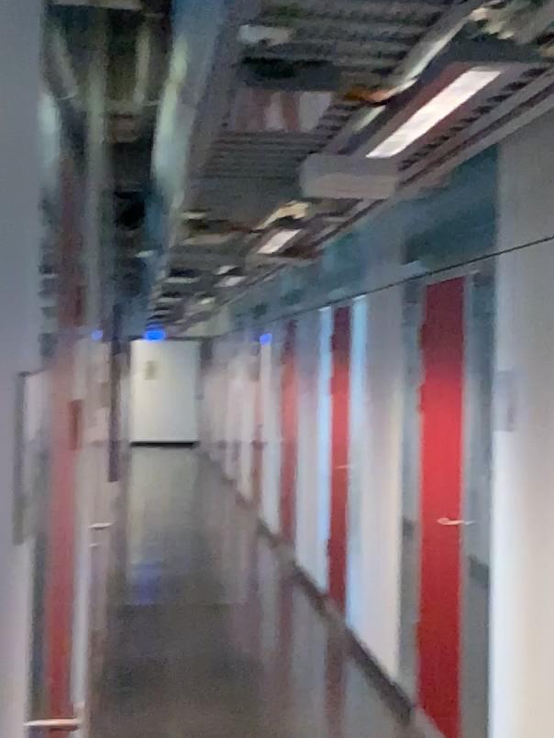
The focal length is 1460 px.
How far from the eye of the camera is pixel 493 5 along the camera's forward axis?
2.39m

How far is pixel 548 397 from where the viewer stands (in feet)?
15.3

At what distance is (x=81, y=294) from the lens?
3.82 meters

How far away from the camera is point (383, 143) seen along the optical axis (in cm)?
354

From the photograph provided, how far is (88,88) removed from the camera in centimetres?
409
